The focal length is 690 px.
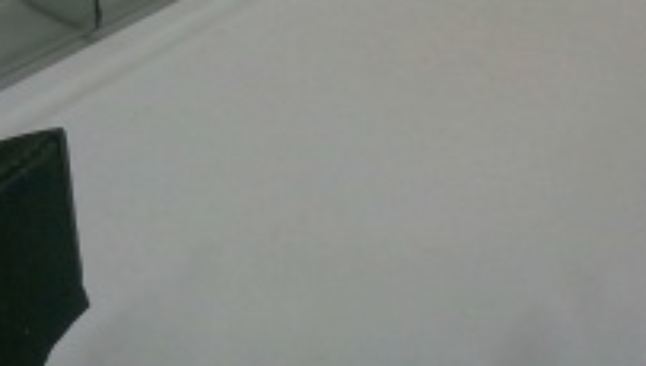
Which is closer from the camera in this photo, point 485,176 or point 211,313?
point 211,313

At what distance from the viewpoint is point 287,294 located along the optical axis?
0.183m

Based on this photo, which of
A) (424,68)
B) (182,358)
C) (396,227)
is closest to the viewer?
(182,358)

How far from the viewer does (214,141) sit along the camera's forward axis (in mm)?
224

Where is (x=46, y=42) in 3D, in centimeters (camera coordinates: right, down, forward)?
(-9.6, -4.9, 24.1)

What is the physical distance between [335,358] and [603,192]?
0.105 m

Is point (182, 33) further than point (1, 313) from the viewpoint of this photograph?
Yes

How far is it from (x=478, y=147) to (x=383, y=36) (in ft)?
0.232

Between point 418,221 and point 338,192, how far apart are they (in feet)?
0.084

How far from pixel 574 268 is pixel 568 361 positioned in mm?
31

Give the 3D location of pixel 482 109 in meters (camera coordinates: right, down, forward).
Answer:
(0.057, -0.026, 0.243)

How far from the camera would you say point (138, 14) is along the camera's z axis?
0.270 metres

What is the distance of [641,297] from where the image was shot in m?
0.187

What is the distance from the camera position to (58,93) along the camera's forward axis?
23.7cm

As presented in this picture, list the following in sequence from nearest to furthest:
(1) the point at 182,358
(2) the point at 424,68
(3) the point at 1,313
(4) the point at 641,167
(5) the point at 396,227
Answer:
(3) the point at 1,313
(1) the point at 182,358
(5) the point at 396,227
(4) the point at 641,167
(2) the point at 424,68

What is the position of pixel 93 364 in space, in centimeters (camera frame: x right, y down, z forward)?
(-5.3, 4.2, 16.6)

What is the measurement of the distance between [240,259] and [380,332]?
4.3 centimetres

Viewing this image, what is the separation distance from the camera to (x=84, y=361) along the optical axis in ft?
0.547

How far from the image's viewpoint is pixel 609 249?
0.653 ft

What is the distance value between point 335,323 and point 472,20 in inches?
6.42

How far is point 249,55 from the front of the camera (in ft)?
0.853

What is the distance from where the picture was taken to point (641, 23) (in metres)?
0.294

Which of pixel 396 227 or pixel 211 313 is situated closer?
pixel 211 313
